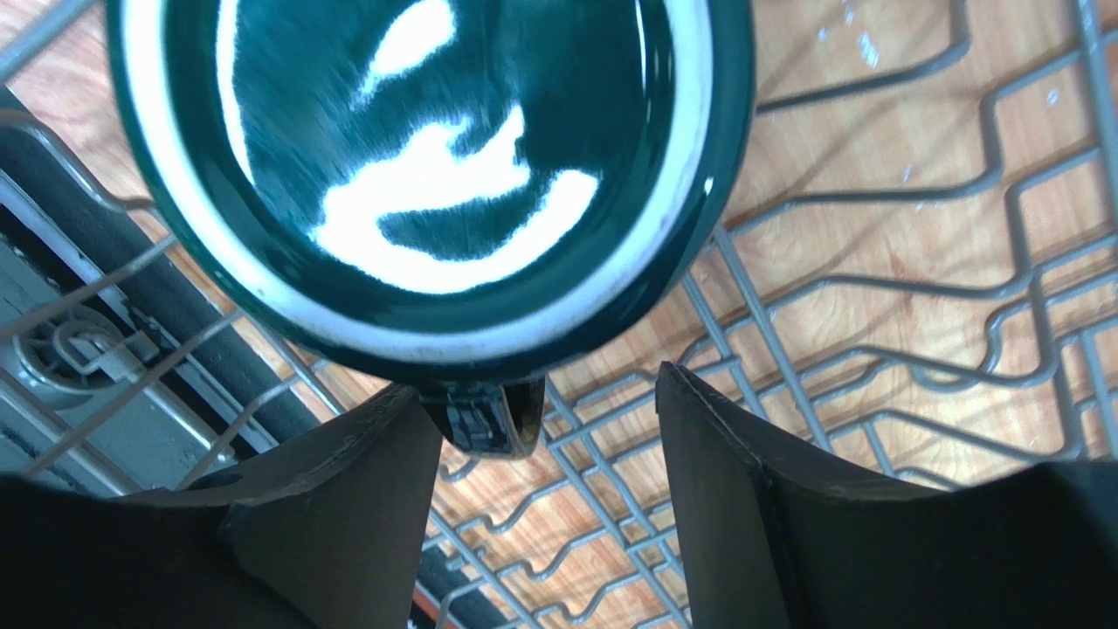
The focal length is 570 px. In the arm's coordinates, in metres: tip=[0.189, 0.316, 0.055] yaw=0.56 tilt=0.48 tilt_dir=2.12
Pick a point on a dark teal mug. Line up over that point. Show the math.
Dark teal mug: at (440, 167)
Where the gripper would land: (551, 315)
Offset right in the picture ≈ -0.014 m
Offset up in the picture ≈ 0.062 m
Picture right, in the arm's axes = (cos(yaw), sin(yaw)) = (cos(0.56), sin(0.56)) = (0.847, 0.531)
Picture up, in the arm's axes = (-sin(yaw), cos(yaw)) = (-0.531, 0.847)
Move = offset right × picture right + offset up × picture up = -0.014 × (0.847, 0.531) + 0.062 × (-0.531, 0.847) = (-0.045, 0.045) m
Goal = tip + move = (0.189, 0.316) + (-0.045, 0.045) = (0.144, 0.361) m
Length of the move = √((-0.045)² + 0.045²) = 0.064 m
Lined up before the move (within 0.02 m)? 0.064 ≥ 0.02, so no
